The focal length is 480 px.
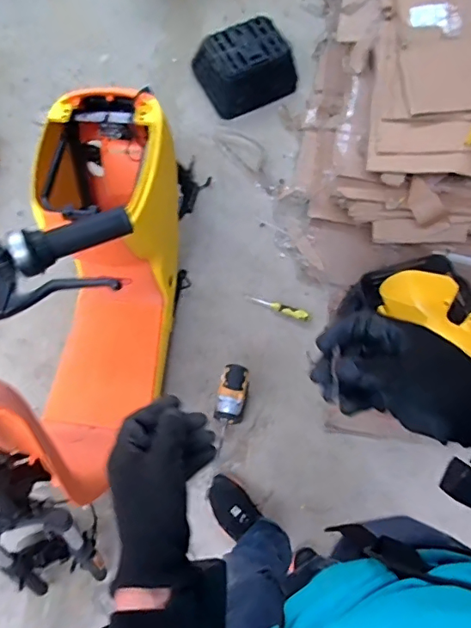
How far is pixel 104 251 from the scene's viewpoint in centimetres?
115.8

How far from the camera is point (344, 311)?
1.360 metres

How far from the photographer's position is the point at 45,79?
169.0cm

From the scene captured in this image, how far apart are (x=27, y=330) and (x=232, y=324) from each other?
586 millimetres

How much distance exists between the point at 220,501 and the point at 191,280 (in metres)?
0.618

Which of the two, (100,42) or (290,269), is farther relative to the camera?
(100,42)

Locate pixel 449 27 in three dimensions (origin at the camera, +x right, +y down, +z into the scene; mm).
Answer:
(591, -787, 1336)

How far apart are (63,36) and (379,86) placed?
3.848 ft

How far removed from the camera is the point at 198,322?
1394mm

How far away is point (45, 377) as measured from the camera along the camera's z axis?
1378 mm

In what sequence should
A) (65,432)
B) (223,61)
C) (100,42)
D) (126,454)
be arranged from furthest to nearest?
(100,42), (223,61), (65,432), (126,454)

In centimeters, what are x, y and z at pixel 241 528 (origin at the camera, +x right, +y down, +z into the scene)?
(1.4, 52.1, 117.8)

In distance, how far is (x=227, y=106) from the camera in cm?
164.7

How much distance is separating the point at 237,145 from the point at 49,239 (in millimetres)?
1188

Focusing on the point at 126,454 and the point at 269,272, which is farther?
the point at 269,272

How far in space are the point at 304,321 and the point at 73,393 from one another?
66.3 cm

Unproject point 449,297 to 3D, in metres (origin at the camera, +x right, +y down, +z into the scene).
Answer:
(0.561, -0.044, 1.268)

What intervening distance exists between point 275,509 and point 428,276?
724mm

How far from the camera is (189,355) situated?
1.360 m

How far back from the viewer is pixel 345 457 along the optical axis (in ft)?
4.117

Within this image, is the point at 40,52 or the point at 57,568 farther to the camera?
the point at 40,52

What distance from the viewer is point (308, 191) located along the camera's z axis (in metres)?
1.541

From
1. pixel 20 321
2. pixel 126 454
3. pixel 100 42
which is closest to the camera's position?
pixel 126 454
